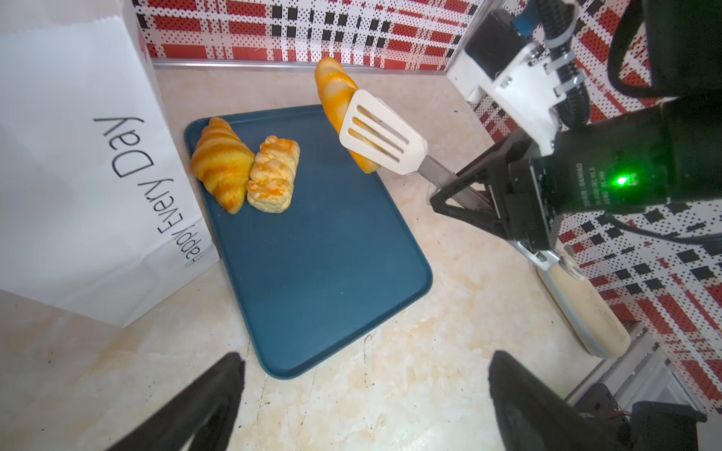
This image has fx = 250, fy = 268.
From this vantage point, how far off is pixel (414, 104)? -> about 60.8 centimetres
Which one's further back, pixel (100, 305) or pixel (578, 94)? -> pixel (100, 305)
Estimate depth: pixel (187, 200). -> about 21.2 centimetres
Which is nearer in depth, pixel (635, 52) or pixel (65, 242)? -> pixel (65, 242)
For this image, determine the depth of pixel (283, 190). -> about 34.8 centimetres
